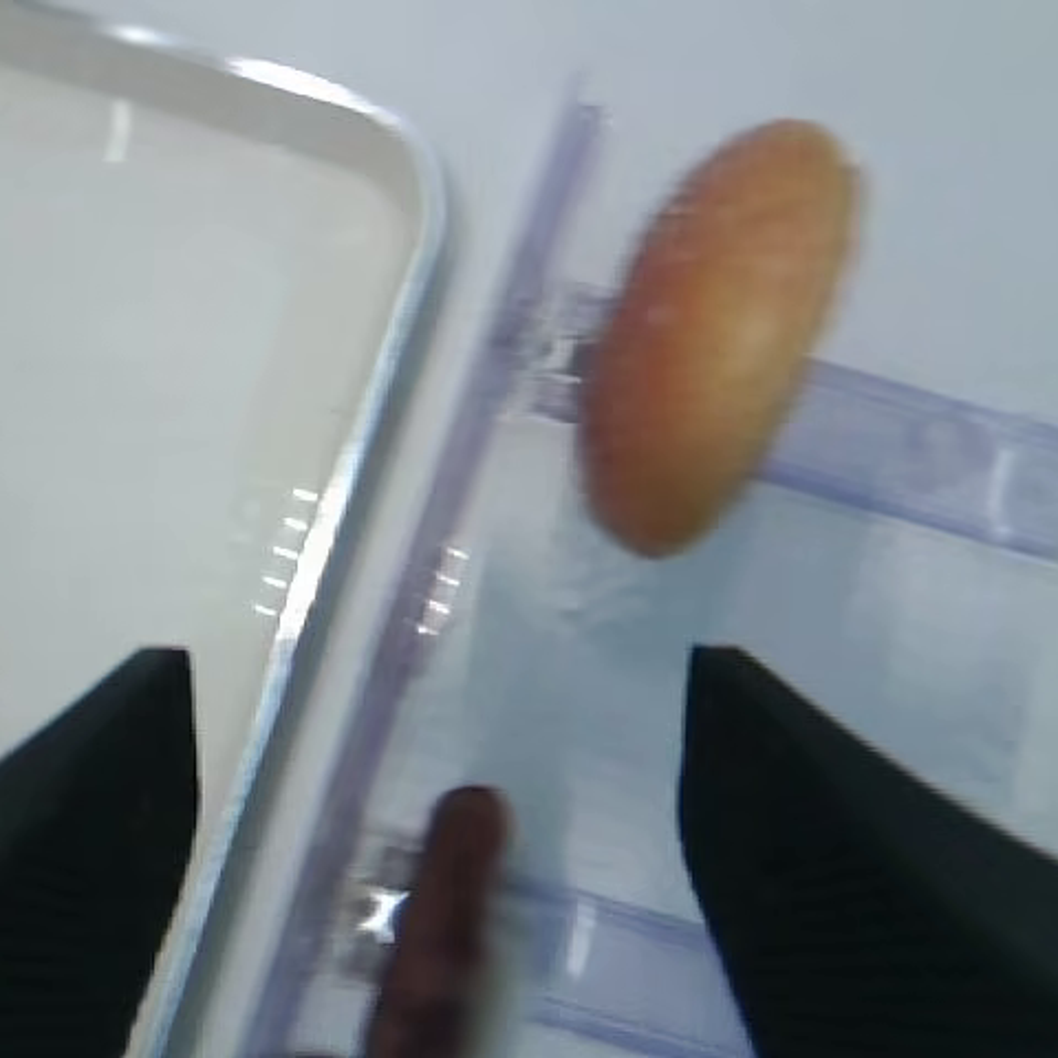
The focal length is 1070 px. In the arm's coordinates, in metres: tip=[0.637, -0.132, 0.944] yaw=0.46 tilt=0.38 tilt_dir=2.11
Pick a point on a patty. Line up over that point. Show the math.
Patty: pixel (437, 918)
Spot straight below the gripper: (452, 596)
Offset right in the picture ≈ -0.002 m
Offset up in the picture ≈ -0.072 m
Picture right, in the arm's axes = (cos(yaw), sin(yaw)) = (cos(0.46), sin(0.46)) = (0.896, 0.444)
Picture up, in the arm's axes = (-sin(yaw), cos(yaw)) = (-0.444, 0.896)
Move = offset right * picture right + offset up * picture up = -0.002 * (0.896, 0.444) + (-0.072) * (-0.444, 0.896) = (0.030, -0.065) m
Target = tip + move = (0.637, -0.132) + (0.030, -0.065) = (0.667, -0.197) m
Distance to move = sqrt(0.030^2 + (-0.065)^2) = 0.072 m
Lined up before moving (within 0.02 m)? 0.072 >= 0.02, so no
